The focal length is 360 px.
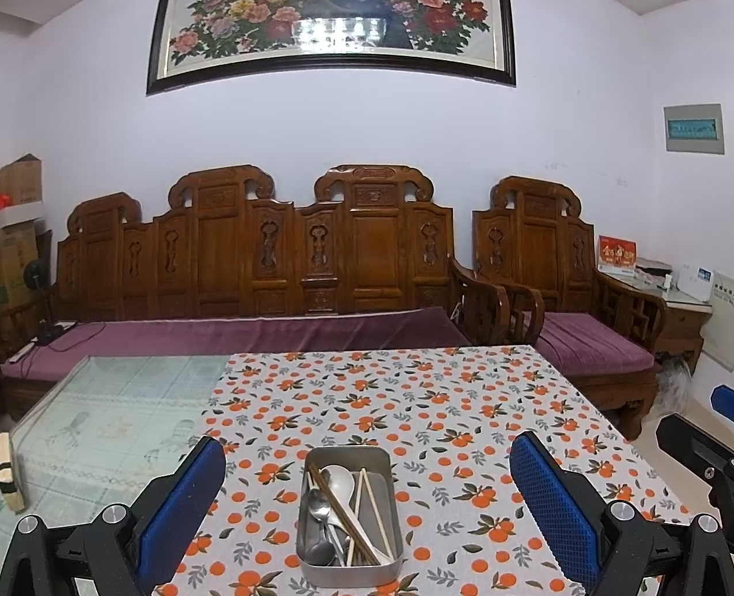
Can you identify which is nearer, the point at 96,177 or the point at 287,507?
the point at 287,507

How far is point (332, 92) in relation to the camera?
1431mm

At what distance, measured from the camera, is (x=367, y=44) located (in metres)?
1.360

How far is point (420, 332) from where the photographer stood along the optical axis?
52.63 inches

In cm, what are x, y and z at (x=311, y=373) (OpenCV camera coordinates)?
(-13.1, 17.5, 81.6)

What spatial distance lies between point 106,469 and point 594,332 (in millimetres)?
1698

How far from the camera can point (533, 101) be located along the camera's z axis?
1.468 meters

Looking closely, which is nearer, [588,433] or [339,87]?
[588,433]

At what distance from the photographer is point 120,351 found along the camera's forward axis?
3.731 feet

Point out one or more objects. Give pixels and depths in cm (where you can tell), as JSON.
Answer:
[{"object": "white spoon", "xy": [340, 479], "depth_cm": 46.1}, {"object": "small pale block", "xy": [7, 479]}, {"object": "metal tin", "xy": [349, 574], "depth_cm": 29.9}, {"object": "carved wooden sofa", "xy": [253, 268], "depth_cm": 152.2}, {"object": "metal spoon", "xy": [318, 505], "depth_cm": 40.5}, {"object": "orange-print tablecloth", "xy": [456, 407], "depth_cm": 68.2}]

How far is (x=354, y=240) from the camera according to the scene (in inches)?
61.01

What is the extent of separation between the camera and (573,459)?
506 millimetres

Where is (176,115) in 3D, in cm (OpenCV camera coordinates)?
(-91.6, -91.5, 139.0)

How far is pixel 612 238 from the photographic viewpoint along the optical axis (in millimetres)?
1598

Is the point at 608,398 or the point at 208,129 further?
the point at 208,129

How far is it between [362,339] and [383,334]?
0.094 metres

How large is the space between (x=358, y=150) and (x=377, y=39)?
0.585 metres

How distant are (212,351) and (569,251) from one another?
1689 mm
